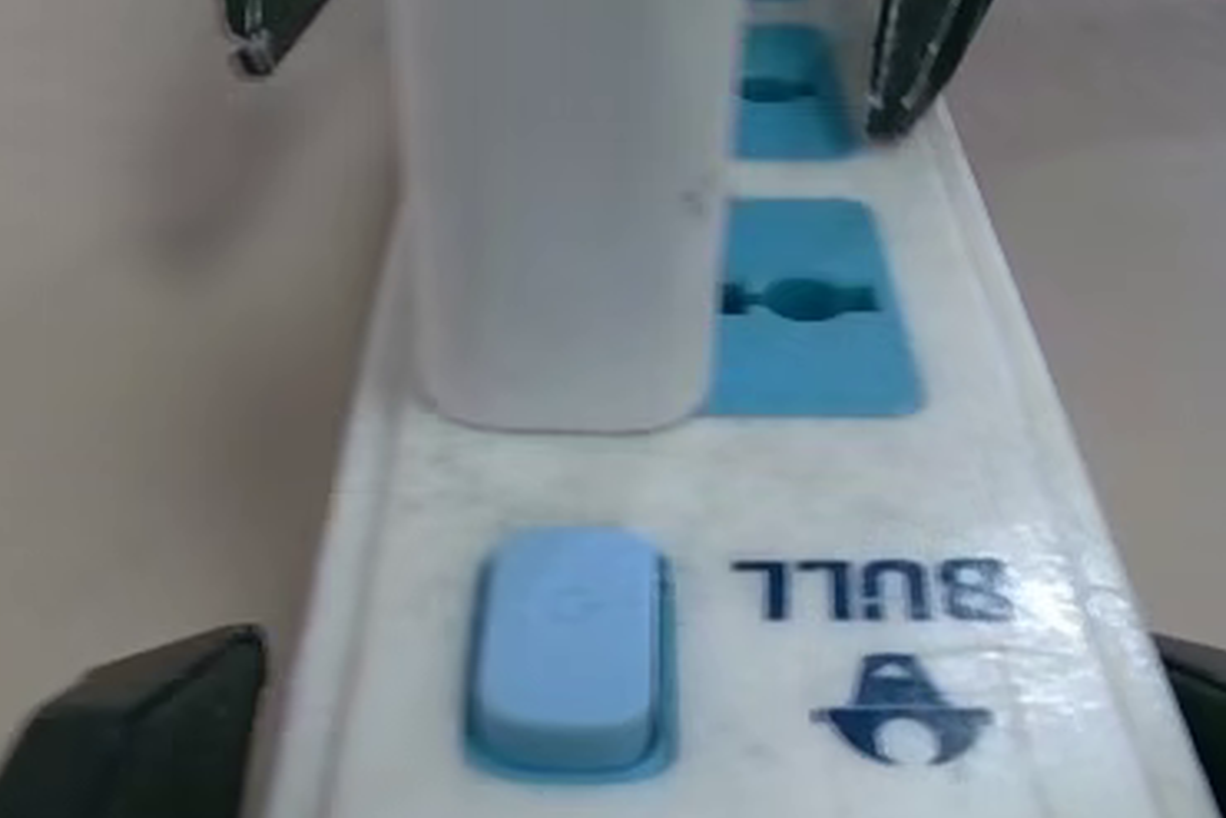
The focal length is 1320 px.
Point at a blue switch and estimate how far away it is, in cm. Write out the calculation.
Location: (568, 654)
Opposite edges: (472, 654), (667, 654)
Apparent size = 667 - 472 = 195 px
Physical size ≈ 1.2 cm
Depth = focal length * physical size / apparent size = 1320 * 1.2 / 195 = 8.1 cm
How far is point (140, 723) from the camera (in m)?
0.082
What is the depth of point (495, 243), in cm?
9.4
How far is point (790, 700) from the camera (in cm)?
8.4
